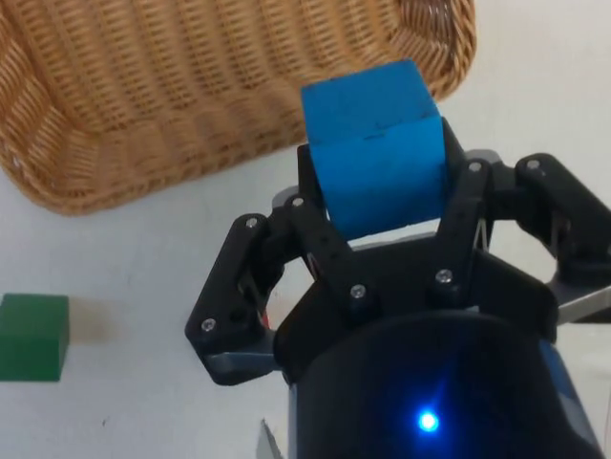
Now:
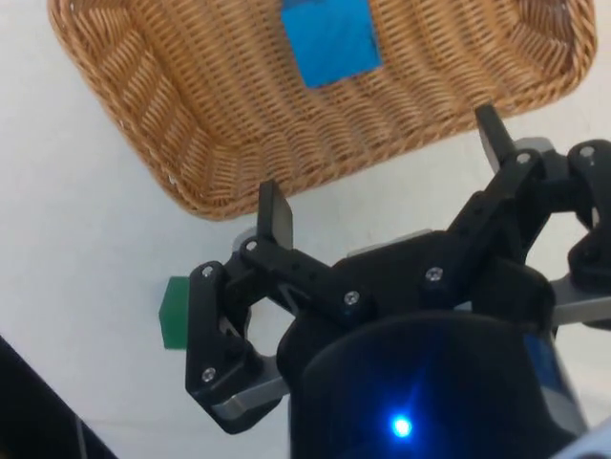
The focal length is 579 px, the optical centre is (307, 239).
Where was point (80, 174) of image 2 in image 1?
out of view
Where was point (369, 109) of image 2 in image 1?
[251, 101]
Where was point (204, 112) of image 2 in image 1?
[61, 88]
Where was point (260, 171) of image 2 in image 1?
[126, 161]
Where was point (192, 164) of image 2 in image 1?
[43, 147]
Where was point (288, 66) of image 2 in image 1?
[164, 43]
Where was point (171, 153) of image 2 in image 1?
[18, 129]
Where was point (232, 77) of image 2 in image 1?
[97, 50]
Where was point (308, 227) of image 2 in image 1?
[177, 232]
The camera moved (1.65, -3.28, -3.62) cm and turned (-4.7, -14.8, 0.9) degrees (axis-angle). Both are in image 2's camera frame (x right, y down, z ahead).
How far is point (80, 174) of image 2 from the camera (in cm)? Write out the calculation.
In image 1: out of view, so can't triangulate
Depth ≈ 48.8 cm
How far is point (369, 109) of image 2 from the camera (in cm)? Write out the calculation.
In image 1: (251, 101)
Lens distortion: small
Corrected for the turn = (251, 101) rotated by (4.7, 14.8, -0.9) degrees = (399, 48)
Parallax in y = 48 - 109 = -61 px
Pixels from centre = 48 - 239 = -191 px
Depth = (focal length · move down - pixels from centre · move ahead) / parallax = (579 · (-3.28) - (-191) · (-3.62)) / (-61) = (-1899.12 - 691.42) / (-61) = -2590.54 / (-61) = 42.5 cm
